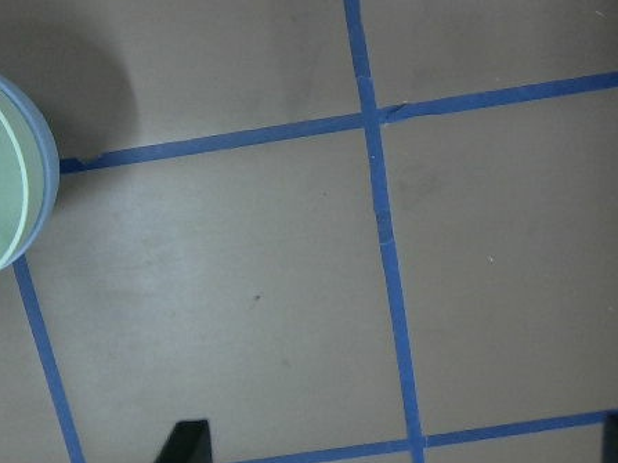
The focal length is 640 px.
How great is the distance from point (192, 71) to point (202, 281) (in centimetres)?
14.0

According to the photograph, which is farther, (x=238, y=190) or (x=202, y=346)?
(x=202, y=346)

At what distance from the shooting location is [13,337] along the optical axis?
0.466 m

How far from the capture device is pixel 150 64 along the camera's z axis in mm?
406

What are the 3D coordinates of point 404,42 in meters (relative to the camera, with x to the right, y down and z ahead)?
(0.059, -0.117, 0.391)

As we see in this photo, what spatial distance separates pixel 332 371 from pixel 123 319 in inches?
5.85

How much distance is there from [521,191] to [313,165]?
13.7 cm

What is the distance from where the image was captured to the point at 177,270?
0.444m

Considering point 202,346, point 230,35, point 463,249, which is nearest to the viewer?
point 230,35

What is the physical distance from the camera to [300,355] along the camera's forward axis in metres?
0.456

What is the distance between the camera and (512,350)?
17.48 inches

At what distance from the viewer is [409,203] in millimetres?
419

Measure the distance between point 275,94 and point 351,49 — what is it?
5.6 cm

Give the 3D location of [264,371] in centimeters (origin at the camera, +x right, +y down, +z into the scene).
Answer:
(-3.1, 9.8, 46.1)

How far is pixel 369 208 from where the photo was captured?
0.422 m

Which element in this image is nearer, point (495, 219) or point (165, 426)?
point (495, 219)

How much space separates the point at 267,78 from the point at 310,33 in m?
0.038

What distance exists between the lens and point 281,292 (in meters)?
0.443

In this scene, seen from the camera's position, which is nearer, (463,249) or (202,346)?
(463,249)

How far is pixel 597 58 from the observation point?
0.384 m

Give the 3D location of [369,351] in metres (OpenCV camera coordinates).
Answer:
(0.043, 0.084, 0.452)

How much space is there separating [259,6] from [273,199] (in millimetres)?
122

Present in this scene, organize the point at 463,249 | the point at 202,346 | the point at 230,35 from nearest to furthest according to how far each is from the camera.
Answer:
the point at 230,35, the point at 463,249, the point at 202,346
